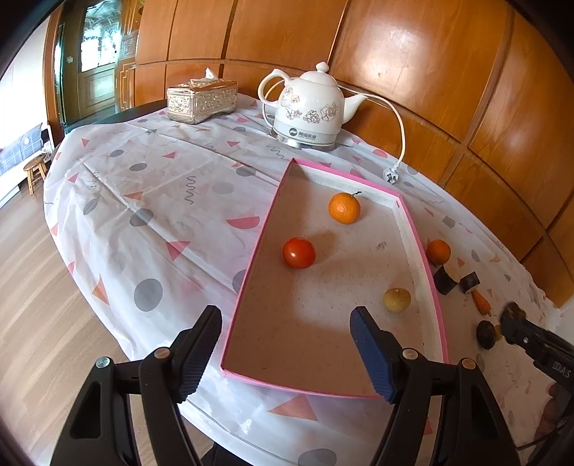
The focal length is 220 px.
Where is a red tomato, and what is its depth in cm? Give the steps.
Location: (298, 252)
Endpoints: (282, 253), (315, 253)
Apparent size = 315 − 282 = 33 px
True size ≈ 3.0 cm
Depth = focal length × true size ÷ apparent size = 220 × 3.0 ÷ 33 = 20.0 cm
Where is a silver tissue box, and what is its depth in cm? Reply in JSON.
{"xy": [201, 100], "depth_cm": 40.6}
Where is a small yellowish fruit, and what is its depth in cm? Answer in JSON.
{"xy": [396, 300], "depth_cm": 18.3}
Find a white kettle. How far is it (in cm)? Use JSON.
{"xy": [308, 111], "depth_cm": 36.2}
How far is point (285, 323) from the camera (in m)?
0.168
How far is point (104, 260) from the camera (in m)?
0.172
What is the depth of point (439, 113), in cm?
34.0
